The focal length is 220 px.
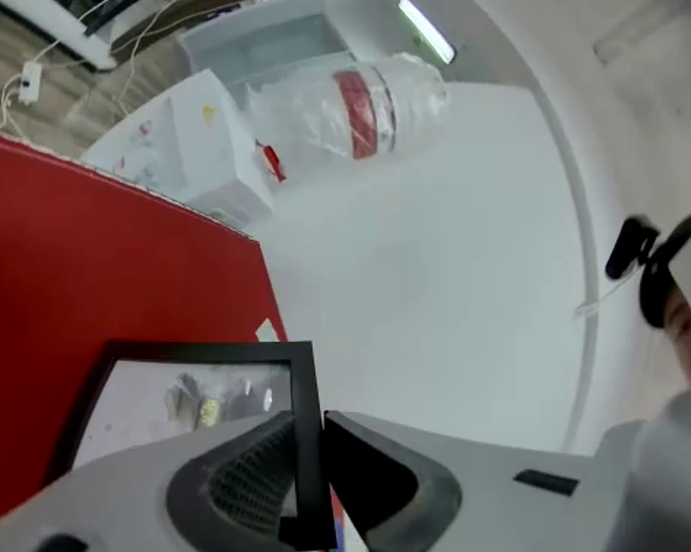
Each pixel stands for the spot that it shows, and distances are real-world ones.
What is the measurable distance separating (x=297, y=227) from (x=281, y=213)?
0.07 m

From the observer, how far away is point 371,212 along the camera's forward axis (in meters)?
0.69

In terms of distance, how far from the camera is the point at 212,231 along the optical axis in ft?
1.16

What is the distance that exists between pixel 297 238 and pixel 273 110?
1.192 feet

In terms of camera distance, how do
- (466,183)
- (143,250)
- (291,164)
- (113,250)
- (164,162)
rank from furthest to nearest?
(466,183)
(291,164)
(164,162)
(143,250)
(113,250)

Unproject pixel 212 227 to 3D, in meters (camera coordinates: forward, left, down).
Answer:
(0.357, 0.239, -0.096)

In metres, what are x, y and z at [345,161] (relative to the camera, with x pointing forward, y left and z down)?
(0.490, -0.005, -0.264)

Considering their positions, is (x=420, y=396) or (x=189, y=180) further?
(x=420, y=396)

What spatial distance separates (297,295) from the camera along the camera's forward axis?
66.8cm

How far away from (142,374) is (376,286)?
64.3 cm

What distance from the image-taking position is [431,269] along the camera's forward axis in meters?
0.72

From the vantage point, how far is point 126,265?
0.474 feet

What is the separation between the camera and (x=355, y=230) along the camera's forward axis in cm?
68.9

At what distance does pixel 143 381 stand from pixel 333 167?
534mm

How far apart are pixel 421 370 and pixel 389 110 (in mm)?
752

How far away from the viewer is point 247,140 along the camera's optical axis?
40.3 centimetres

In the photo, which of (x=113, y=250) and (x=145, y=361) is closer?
(x=145, y=361)

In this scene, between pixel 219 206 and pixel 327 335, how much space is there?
1.572 ft

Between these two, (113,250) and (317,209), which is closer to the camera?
(113,250)

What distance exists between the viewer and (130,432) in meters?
0.07

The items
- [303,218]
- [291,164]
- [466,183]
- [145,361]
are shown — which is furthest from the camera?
[466,183]

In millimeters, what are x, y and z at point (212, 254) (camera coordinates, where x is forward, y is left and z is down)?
(331, 222, -41)

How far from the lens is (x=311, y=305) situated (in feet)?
2.21
